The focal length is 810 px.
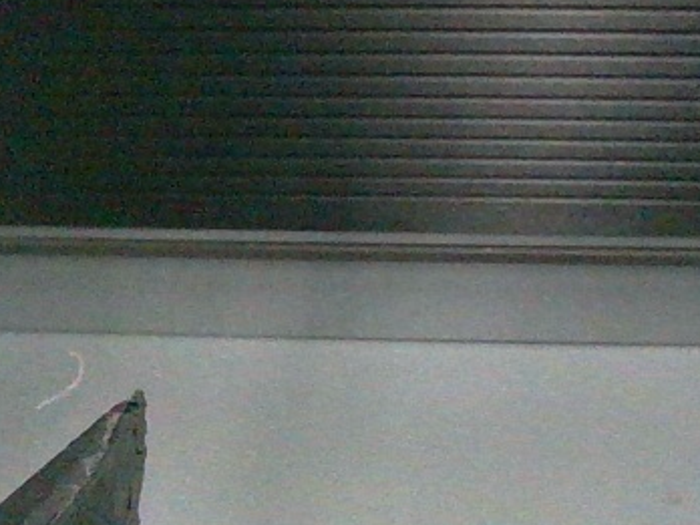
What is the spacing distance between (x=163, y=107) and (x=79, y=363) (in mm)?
405

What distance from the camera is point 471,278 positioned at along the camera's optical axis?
919 millimetres

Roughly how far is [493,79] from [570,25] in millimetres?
86

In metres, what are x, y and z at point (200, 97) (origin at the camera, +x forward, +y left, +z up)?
(0.803, 0.148, 0.164)

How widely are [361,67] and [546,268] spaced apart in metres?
0.32

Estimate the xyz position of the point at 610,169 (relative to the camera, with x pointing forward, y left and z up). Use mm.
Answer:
(800, -264, 94)

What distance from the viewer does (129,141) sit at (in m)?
0.86

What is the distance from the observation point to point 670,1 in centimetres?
71.1

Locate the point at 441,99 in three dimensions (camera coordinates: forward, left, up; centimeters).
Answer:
(77.3, -8.9, 15.8)

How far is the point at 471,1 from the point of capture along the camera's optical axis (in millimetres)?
720

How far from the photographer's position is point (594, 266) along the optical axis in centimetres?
89.5

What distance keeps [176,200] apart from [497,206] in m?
0.35

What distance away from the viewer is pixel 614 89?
29.62 inches

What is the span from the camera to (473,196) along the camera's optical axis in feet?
2.70

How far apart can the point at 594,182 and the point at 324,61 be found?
0.978ft

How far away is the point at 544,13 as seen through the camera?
2.371 feet

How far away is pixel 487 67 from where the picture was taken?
75.3 cm

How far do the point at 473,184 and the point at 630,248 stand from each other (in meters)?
0.19
